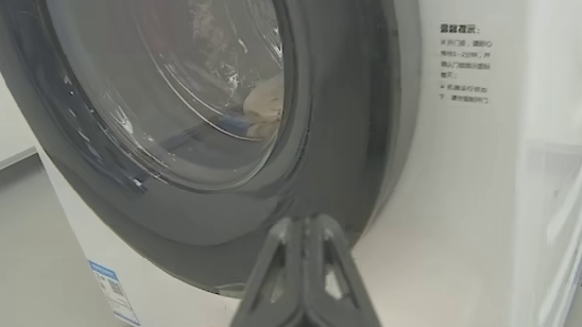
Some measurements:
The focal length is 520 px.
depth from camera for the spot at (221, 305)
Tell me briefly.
I'd say 569 millimetres.
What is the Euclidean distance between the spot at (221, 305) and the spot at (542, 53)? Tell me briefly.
Approximately 420 millimetres.
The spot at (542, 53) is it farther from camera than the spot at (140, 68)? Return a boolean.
false
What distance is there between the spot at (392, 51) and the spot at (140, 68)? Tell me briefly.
Close to 352 millimetres.
